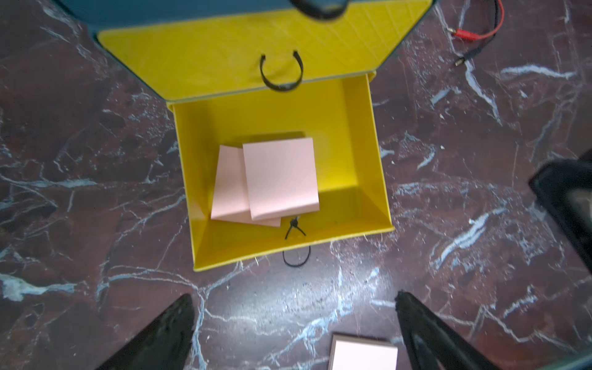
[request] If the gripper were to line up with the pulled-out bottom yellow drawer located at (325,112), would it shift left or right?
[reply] Right
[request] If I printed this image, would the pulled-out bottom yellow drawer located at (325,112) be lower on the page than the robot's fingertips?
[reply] No
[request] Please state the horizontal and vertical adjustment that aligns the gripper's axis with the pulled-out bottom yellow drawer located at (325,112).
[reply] 3.8 cm right, 4.7 cm up
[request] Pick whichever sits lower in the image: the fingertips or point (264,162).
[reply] The fingertips
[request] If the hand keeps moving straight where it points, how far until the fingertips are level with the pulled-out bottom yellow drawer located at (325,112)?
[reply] 20.6 cm
